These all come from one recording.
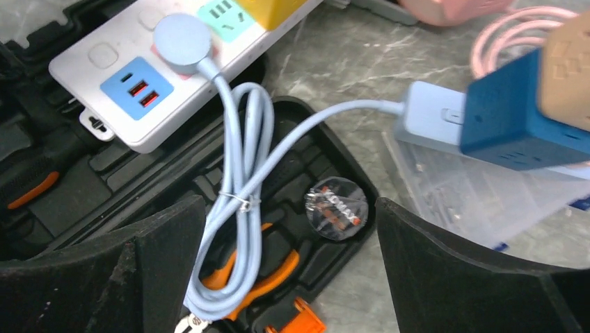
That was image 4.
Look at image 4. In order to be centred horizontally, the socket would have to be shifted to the right.
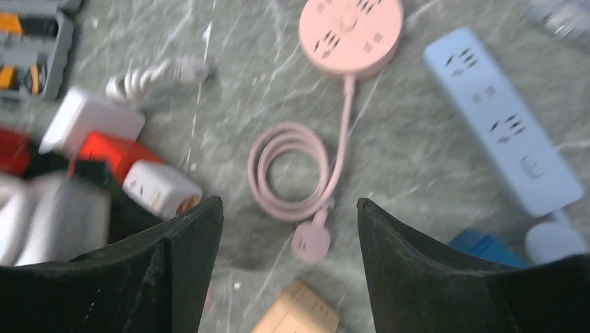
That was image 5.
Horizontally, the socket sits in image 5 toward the right.
